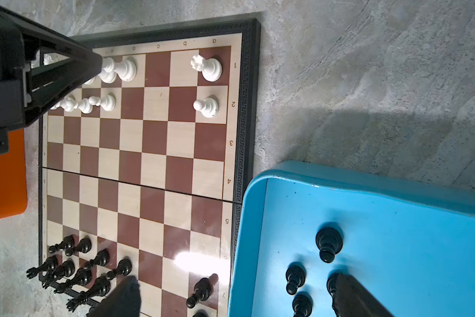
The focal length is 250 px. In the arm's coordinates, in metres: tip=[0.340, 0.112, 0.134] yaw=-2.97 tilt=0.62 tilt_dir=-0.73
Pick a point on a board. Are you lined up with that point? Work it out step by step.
Board: pixel (145, 172)
Spot straight below the gripper: (295, 211)
Gap right in the image ≈ -0.148 m
Gap up in the image ≈ 0.026 m
Image right, in the arm's axes = (cos(yaw), sin(yaw)) = (cos(-2.97), sin(-2.97)) = (-0.985, -0.171)
Image up, in the arm's axes = (-sin(yaw), cos(yaw)) = (0.171, -0.985)
Move = gap right * image right + gap up * image up = -0.148 * (-0.985, -0.171) + 0.026 * (0.171, -0.985) = (0.150, 0.000) m
Target = tip + move = (0.340, 0.112) + (0.150, 0.000) = (0.490, 0.112) m
Length of the move = sqrt(0.150^2 + 0.000^2) = 0.150 m
Lined up (within 0.02 m)? 0.150 >= 0.02, so no
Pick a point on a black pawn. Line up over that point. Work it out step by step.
Black pawn: pixel (328, 236)
Spot straight below the gripper: (295, 211)
Gap right in the image ≈ 0.025 m
Gap up in the image ≈ -0.013 m
Image right, in the arm's axes = (cos(yaw), sin(yaw)) = (cos(-2.97), sin(-2.97)) = (-0.985, -0.171)
Image up, in the arm's axes = (-sin(yaw), cos(yaw)) = (0.171, -0.985)
Move = gap right * image right + gap up * image up = 0.025 * (-0.985, -0.171) + (-0.013) * (0.171, -0.985) = (-0.027, 0.009) m
Target = tip + move = (0.340, 0.112) + (-0.027, 0.009) = (0.313, 0.121) m
Length of the move = sqrt((-0.027)^2 + 0.009^2) = 0.028 m
Already lined up (within 0.02 m)? 0.028 >= 0.02, so no
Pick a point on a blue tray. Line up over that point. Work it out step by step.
Blue tray: pixel (473, 264)
Spot straight below the gripper: (295, 211)
Gap right in the image ≈ 0.113 m
Gap up in the image ≈ -0.023 m
Image right, in the arm's axes = (cos(yaw), sin(yaw)) = (cos(-2.97), sin(-2.97)) = (-0.985, -0.171)
Image up, in the arm's axes = (-sin(yaw), cos(yaw)) = (0.171, -0.985)
Move = gap right * image right + gap up * image up = 0.113 * (-0.985, -0.171) + (-0.023) * (0.171, -0.985) = (-0.115, 0.003) m
Target = tip + move = (0.340, 0.112) + (-0.115, 0.003) = (0.225, 0.115) m
Length of the move = sqrt((-0.115)^2 + 0.003^2) = 0.115 m
Already lined up (within 0.02 m)? 0.115 >= 0.02, so no
